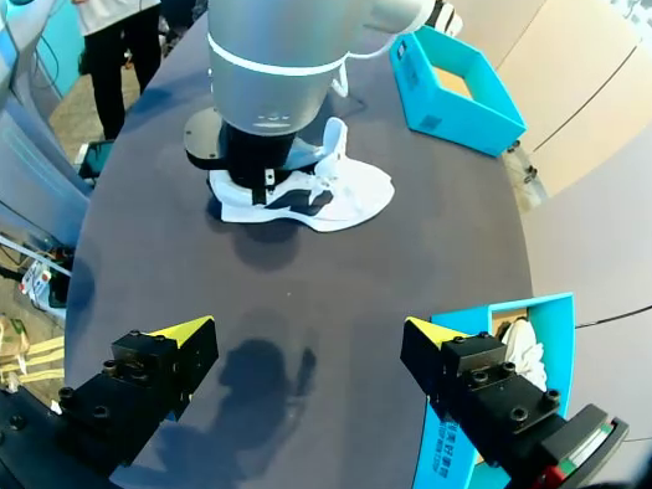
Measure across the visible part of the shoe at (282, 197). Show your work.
True span ≈ 23.4 cm
Opposite edges: (230, 221), (364, 162)
Apparent span = √((364 − 230)² + (221 − 162)²) = 146 px
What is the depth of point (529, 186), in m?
1.734
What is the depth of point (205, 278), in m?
0.366
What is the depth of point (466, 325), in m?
0.305
